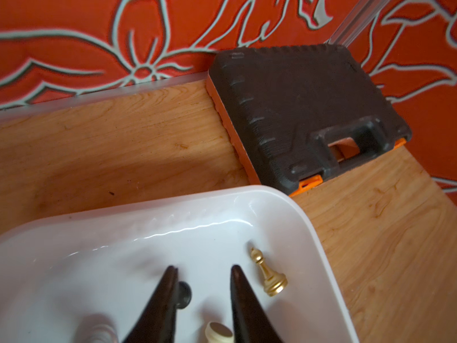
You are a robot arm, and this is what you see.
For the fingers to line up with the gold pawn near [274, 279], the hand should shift 6.8 centimetres to the right.
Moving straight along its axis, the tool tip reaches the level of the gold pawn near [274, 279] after 5.5 centimetres.
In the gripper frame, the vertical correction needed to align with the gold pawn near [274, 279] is 8.4 centimetres down.
